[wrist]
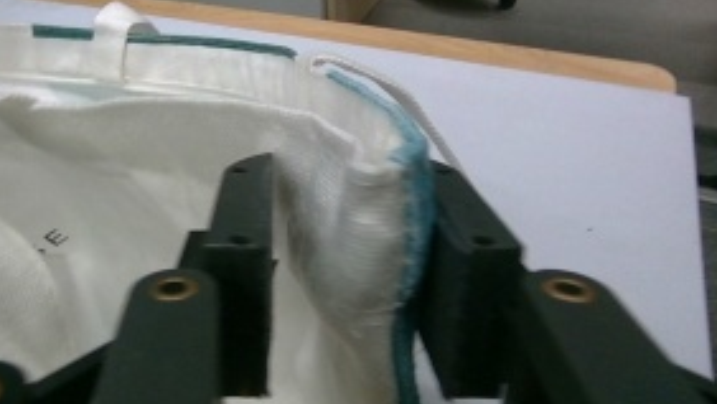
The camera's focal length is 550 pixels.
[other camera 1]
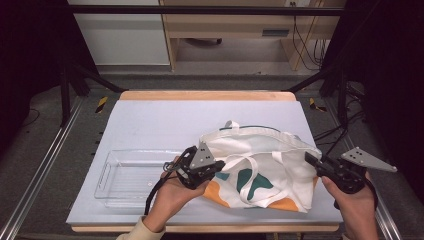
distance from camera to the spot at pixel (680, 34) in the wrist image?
It's 172.9 centimetres away.
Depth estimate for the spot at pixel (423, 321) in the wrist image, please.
8.8 centimetres from the camera.
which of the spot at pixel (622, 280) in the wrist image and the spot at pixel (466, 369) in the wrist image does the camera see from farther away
The spot at pixel (622, 280) in the wrist image is the farther one.
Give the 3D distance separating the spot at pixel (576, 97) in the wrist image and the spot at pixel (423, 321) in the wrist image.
Around 39.9 centimetres, point to point.
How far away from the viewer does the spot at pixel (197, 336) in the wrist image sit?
It's roughly 5.7 centimetres from the lens.
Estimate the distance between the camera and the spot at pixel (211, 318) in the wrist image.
I'd say 6.0 centimetres.
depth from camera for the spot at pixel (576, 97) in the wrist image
Its depth is about 44.2 centimetres.
